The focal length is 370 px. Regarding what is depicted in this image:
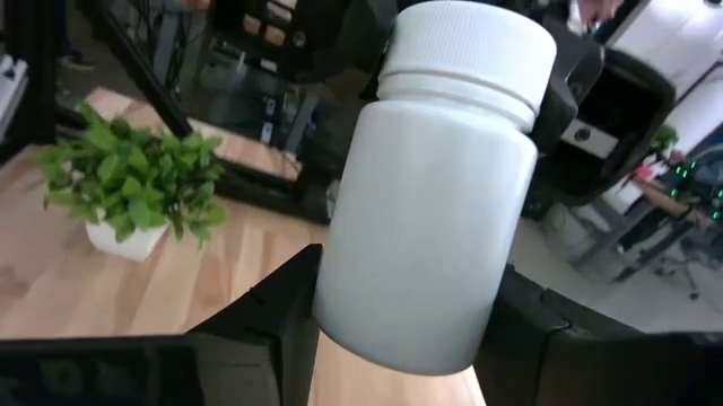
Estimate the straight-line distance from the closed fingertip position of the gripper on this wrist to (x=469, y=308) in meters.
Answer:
0.037

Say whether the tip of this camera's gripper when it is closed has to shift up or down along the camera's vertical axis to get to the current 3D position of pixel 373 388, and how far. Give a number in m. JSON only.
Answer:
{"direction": "down", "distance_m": 0.192}

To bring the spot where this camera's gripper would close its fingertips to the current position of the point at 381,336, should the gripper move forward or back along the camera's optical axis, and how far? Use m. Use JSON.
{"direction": "back", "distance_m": 0.035}

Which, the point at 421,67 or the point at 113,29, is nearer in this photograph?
the point at 421,67

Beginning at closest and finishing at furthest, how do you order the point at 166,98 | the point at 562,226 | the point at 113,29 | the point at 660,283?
the point at 113,29, the point at 166,98, the point at 562,226, the point at 660,283

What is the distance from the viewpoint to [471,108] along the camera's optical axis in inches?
2.82

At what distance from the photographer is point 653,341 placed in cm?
4.1

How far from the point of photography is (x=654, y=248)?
9.244 feet

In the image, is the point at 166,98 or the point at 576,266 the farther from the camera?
the point at 576,266

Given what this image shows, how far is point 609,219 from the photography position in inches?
113.36

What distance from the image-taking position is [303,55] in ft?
0.437

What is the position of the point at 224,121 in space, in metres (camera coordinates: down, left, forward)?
(-0.436, 0.734, 2.010)

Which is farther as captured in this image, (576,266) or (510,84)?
(576,266)

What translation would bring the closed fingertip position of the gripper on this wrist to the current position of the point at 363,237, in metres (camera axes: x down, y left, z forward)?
(-0.011, 0.010, -0.033)

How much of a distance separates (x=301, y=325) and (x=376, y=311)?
16 mm

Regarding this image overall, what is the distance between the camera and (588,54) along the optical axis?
0.408ft

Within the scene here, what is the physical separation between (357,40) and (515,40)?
37mm

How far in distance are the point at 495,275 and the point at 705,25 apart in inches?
210.11

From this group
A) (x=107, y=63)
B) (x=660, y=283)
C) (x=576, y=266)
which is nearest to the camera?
(x=107, y=63)

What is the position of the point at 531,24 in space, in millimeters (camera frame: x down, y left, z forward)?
(-35, -35, 73)

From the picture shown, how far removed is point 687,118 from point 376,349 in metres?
4.226

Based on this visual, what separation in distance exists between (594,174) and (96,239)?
0.431 meters

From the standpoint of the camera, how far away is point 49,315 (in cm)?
31.9

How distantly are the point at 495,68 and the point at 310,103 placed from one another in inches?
63.20

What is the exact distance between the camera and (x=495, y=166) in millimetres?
71

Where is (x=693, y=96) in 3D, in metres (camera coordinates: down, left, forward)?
(-0.891, -2.865, 3.109)

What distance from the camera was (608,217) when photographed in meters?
2.888
